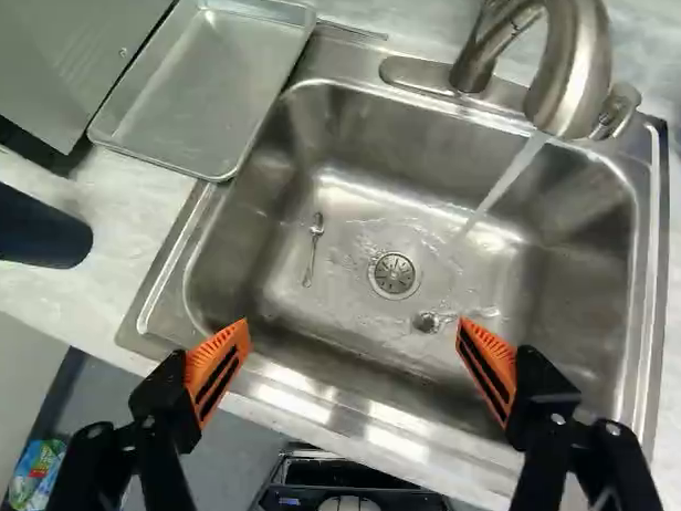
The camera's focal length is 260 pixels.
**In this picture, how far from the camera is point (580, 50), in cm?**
It's about 15.9 cm away.

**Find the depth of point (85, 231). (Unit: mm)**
343 mm, roughly.

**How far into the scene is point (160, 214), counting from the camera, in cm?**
Close to 36.0 cm.

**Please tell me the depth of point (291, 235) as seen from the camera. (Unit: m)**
0.552 m from the camera.

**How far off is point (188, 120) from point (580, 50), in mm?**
456 mm or so.

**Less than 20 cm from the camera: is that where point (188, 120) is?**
No

